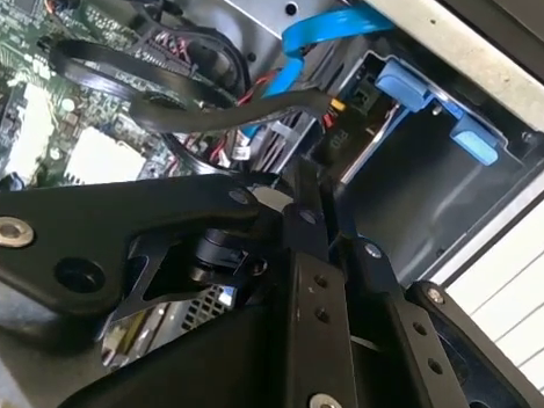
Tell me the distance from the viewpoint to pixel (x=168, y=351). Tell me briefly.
Maybe 2.9 in.
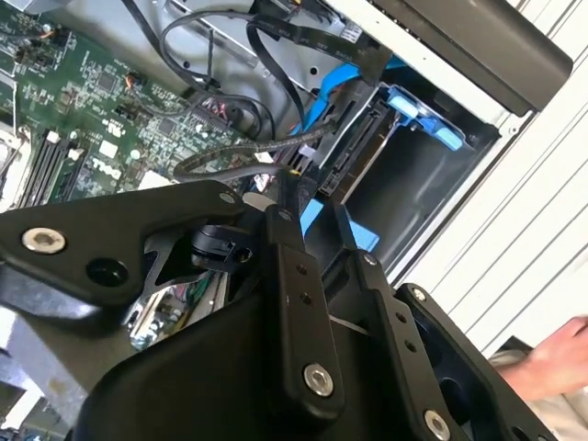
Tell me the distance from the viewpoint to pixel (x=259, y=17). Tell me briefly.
Maybe 7.6 in.
